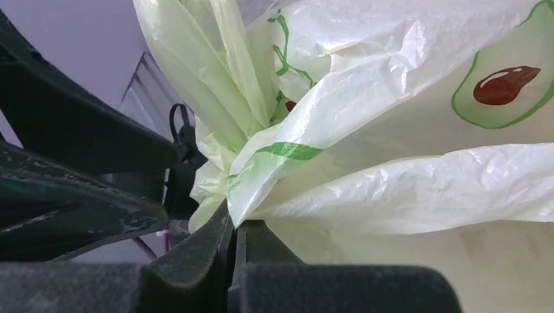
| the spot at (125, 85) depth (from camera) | 59.7 centimeters |
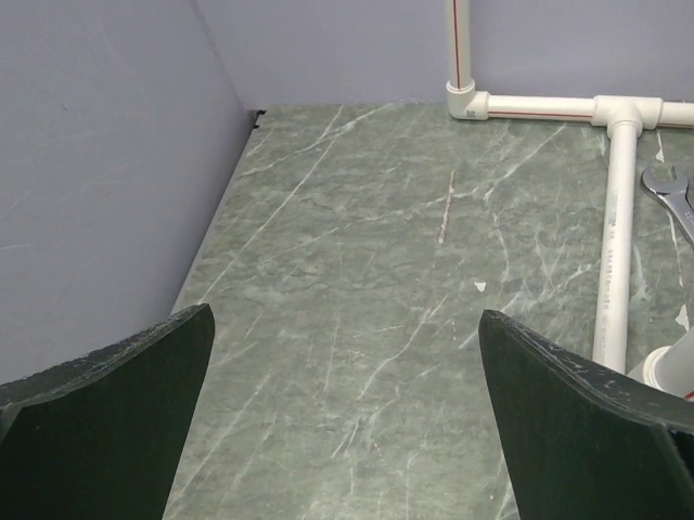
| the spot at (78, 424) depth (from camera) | 8.2 centimeters |
